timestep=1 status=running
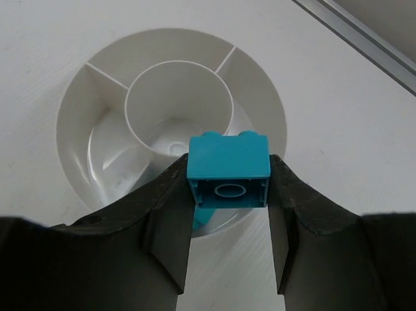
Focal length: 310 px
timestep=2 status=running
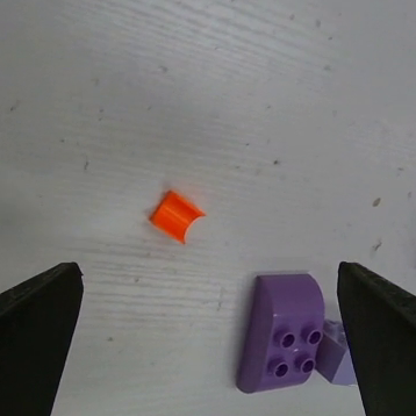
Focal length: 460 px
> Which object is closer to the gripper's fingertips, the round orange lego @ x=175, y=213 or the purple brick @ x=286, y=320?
round orange lego
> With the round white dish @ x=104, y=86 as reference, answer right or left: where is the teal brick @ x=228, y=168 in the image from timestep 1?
right
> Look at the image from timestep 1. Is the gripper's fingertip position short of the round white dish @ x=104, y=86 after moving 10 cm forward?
No
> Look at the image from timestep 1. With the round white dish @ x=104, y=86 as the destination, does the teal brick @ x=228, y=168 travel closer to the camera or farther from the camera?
farther
